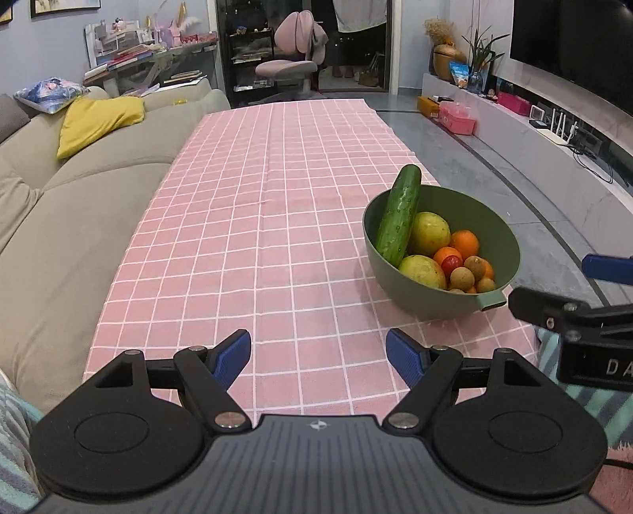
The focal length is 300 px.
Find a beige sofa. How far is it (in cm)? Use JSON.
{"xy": [79, 206], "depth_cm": 54.6}
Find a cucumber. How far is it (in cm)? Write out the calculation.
Location: (400, 218)
Endpoints: (384, 210), (413, 218)
Size in the image = √((413 - 384)² + (218 - 210)²) = 30 px
Real size ≈ 3.4 cm
Distance from the camera = focal length · real size / size in the image = 300 · 3.4 / 30 = 34.0 cm
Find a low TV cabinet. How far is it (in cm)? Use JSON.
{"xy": [554, 158], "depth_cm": 111.7}
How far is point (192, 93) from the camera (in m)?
1.230
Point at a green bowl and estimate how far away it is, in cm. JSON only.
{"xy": [435, 307], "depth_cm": 27.2}
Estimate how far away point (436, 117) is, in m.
2.016
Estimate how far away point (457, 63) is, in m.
1.807
